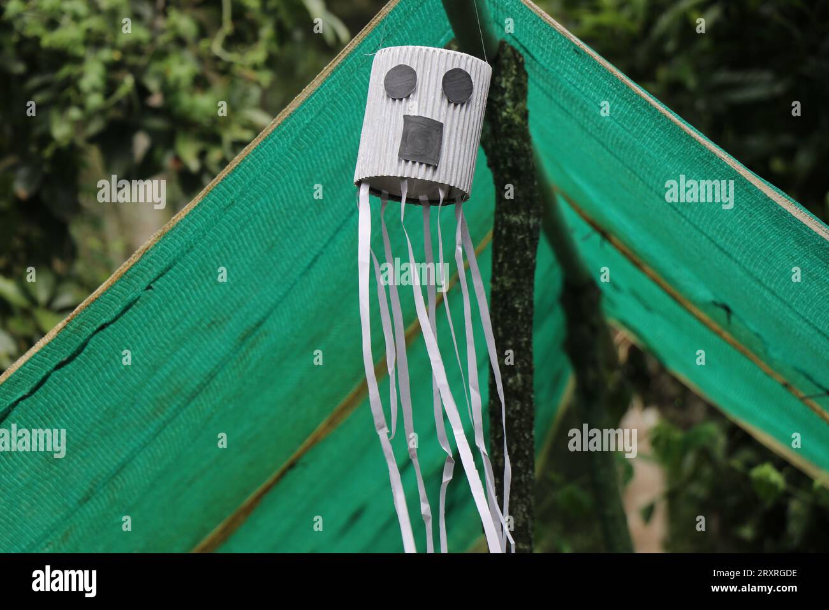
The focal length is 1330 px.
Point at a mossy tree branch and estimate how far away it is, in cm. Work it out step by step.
Pixel: (514, 283)
Edge pixels: (510, 46), (518, 549)
Apparent size = sqrt((518 - 510)^2 + (549 - 46)^2) = 503 px
True size ≈ 41.9 cm
Depth = focal length * true size / apparent size = 1330 * 41.9 / 503 = 110.8 cm
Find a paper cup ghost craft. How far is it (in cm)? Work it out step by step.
Pixel: (428, 175)
Edge pixels: (412, 46), (445, 549)
Apparent size = sqrt((445 - 412)^2 + (549 - 46)^2) = 504 px
True size ≈ 35.5 cm
Depth = focal length * true size / apparent size = 1330 * 35.5 / 504 = 93.7 cm
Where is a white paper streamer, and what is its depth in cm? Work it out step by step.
Pixel: (370, 367)
Edge pixels: (359, 185), (407, 551)
Apparent size = sqrt((407 - 359)^2 + (551 - 185)^2) = 369 px
True size ≈ 25.8 cm
Depth = focal length * true size / apparent size = 1330 * 25.8 / 369 = 93.0 cm
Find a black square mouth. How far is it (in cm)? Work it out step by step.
Pixel: (421, 140)
Edge pixels: (417, 115), (423, 163)
Apparent size = sqrt((423 - 417)^2 + (163 - 115)^2) = 48 px
True size ≈ 3.3 cm
Depth = focal length * true size / apparent size = 1330 * 3.3 / 48 = 91.4 cm
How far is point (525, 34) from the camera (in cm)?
107.5
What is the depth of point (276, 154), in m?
1.056
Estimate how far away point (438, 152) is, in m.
0.926
